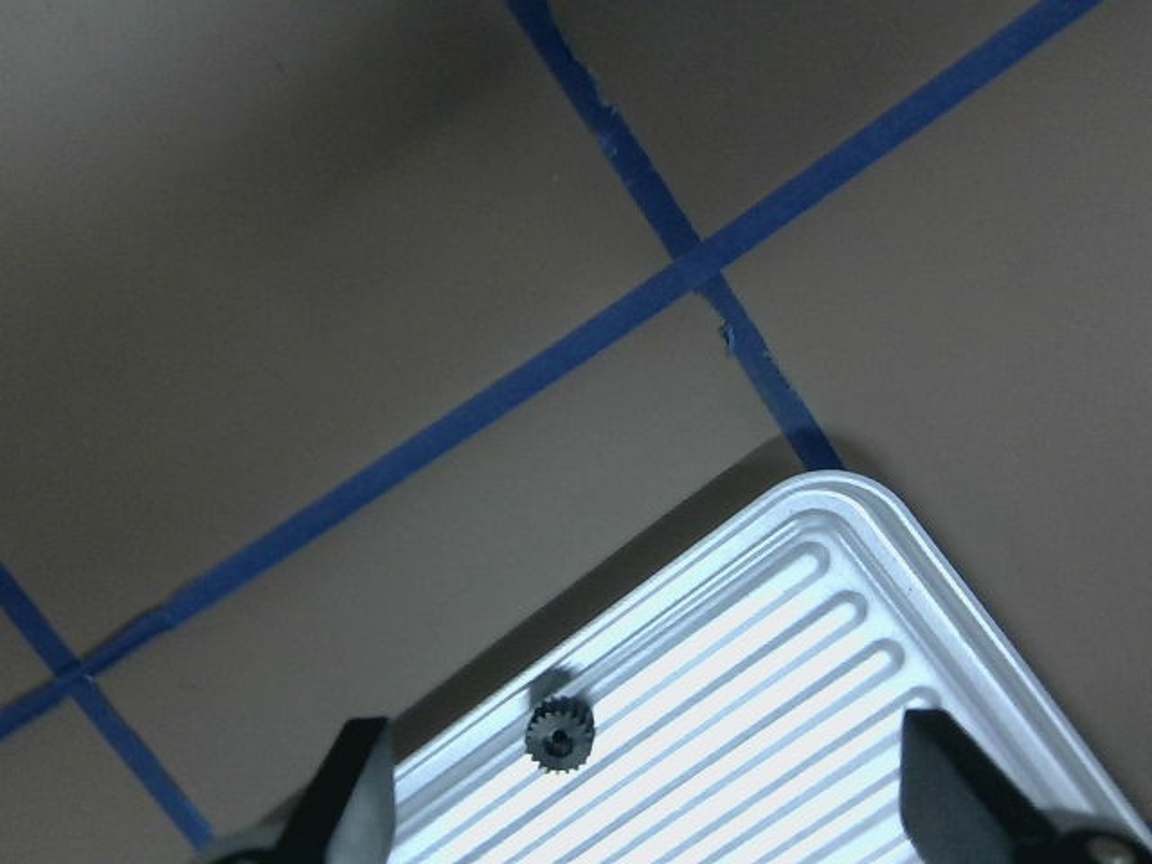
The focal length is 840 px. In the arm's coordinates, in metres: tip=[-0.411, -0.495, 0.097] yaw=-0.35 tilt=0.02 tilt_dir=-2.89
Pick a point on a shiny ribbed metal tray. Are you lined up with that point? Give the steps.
Shiny ribbed metal tray: at (749, 683)
Spot straight below the gripper: (623, 575)
Gap right in the picture ≈ 0.039 m
Gap up in the picture ≈ -0.035 m
Picture right, in the arm's axes = (cos(yaw), sin(yaw)) = (cos(-0.35), sin(-0.35)) = (0.939, -0.343)
Picture up, in the arm's axes = (-sin(yaw), cos(yaw)) = (0.343, 0.939)
Move = gap right × picture right + gap up × picture up = 0.039 × (0.939, -0.343) + (-0.035) × (0.343, 0.939) = (0.025, -0.046) m
Target = tip + move = (-0.411, -0.495) + (0.025, -0.046) = (-0.386, -0.541) m
Length of the move = √(0.025² + (-0.046)²) = 0.052 m
Lined up (within 0.02 m)? 0.052 ≥ 0.02, so no
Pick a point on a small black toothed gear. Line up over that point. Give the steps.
Small black toothed gear: at (562, 729)
Spot straight below the gripper: (623, 575)
Gap right in the picture ≈ -0.019 m
Gap up in the picture ≈ -0.046 m
Picture right, in the arm's axes = (cos(yaw), sin(yaw)) = (cos(-0.35), sin(-0.35)) = (0.939, -0.343)
Picture up, in the arm's axes = (-sin(yaw), cos(yaw)) = (0.343, 0.939)
Move = gap right × picture right + gap up × picture up = -0.019 × (0.939, -0.343) + (-0.046) × (0.343, 0.939) = (-0.034, -0.037) m
Target = tip + move = (-0.411, -0.495) + (-0.034, -0.037) = (-0.445, -0.532) m
Length of the move = √((-0.034)² + (-0.037)²) = 0.050 m
Lined up before moving (within 0.02 m)? 0.050 ≥ 0.02, so no
